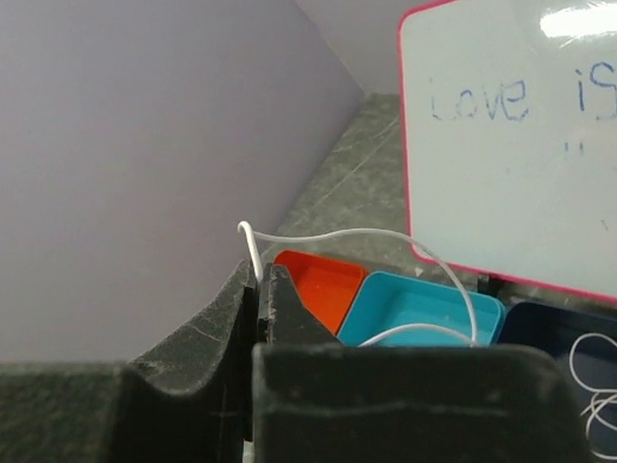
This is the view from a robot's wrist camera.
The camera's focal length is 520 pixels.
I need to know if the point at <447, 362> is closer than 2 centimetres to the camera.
no
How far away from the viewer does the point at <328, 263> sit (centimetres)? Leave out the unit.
75.2
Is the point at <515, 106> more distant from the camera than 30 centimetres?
yes
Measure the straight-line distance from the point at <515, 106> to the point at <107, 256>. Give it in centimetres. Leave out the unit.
60.6
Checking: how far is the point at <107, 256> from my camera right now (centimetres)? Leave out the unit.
78.6
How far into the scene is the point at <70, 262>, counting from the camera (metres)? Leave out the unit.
0.757
